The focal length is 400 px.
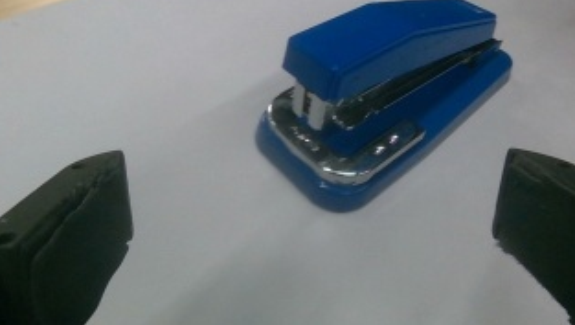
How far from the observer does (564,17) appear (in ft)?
0.812

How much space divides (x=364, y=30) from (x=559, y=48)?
0.161 metres

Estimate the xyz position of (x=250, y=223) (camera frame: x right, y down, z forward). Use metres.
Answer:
(-0.014, 0.022, 0.148)

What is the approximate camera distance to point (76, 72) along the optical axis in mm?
195

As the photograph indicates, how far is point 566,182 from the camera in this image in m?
0.078

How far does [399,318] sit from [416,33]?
95 millimetres

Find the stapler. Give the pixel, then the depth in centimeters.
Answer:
(386, 94), 15.8 centimeters

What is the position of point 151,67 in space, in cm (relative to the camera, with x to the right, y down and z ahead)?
(-7.0, -4.9, 20.1)

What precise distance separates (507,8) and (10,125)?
0.942 ft

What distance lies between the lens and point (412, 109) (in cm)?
16.9

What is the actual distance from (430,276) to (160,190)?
103mm

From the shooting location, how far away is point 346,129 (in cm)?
15.0

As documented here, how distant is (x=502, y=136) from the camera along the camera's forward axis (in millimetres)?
182

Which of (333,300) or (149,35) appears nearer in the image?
(333,300)

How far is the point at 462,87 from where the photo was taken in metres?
0.186

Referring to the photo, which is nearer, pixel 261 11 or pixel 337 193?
pixel 337 193

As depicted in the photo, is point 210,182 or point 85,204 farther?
point 210,182

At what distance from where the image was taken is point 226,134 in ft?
0.571
